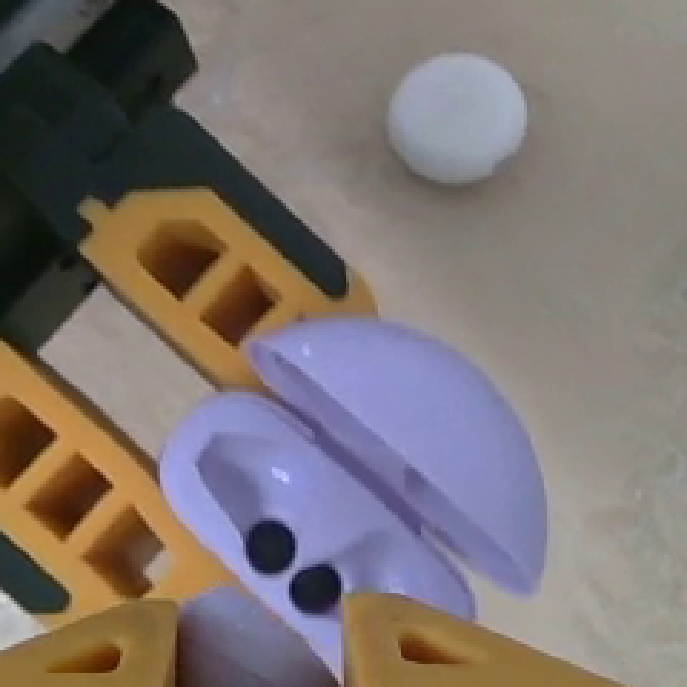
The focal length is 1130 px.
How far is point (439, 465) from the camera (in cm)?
13.5
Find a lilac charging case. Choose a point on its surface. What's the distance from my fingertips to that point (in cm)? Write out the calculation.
Where the fingertips would meet: pixel (264, 648), depth ≈ 9.4 cm
Lilac charging case: pixel (382, 450), depth ≈ 14.4 cm
Forward = object depth − fingertip depth = 14.4 − 9.4 = 5.0 cm
Right of the fingertips ≈ 1.5 cm
Down from the fingertips ≈ -0.7 cm
Distance = √(forward² + right² + down²) = √(5.0² + 1.5² + (-0.7)²) = 5.3 cm
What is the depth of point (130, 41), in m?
0.190
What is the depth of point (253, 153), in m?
0.442
